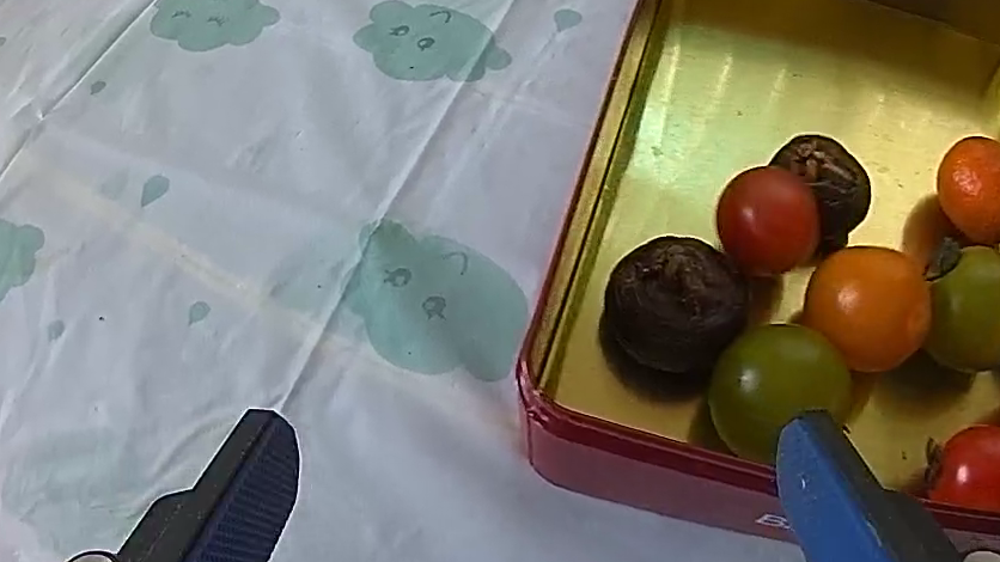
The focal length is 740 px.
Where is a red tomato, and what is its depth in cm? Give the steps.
Location: (764, 212)
Opposite edges: (767, 166), (767, 274)
Size in pixels = 274 − 166 = 108 px
Physical size ≈ 3.0 cm
Distance from the camera = focal length × physical size ÷ size in pixels = 740 × 3.0 ÷ 108 = 20.6 cm
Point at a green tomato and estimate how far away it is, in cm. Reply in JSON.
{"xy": [778, 373], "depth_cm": 17.0}
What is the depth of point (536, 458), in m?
0.177
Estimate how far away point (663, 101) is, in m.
0.262
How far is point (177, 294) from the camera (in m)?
0.218
